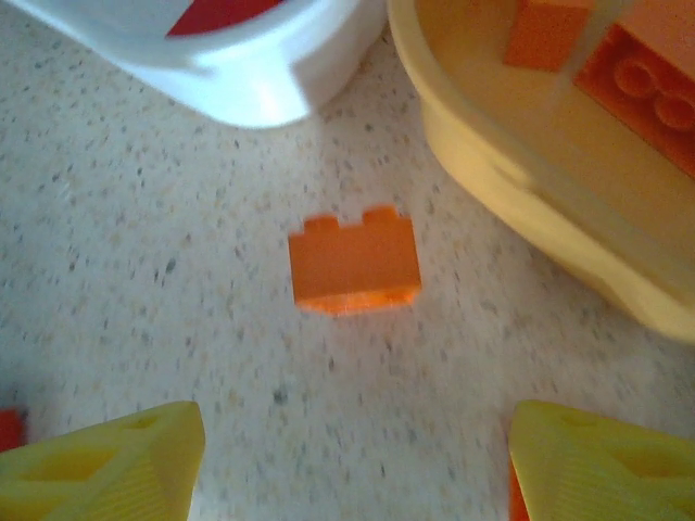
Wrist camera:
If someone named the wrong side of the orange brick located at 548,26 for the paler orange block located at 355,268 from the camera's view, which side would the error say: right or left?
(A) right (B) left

(A)

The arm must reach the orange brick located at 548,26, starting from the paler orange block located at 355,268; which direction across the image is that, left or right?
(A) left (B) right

(B)

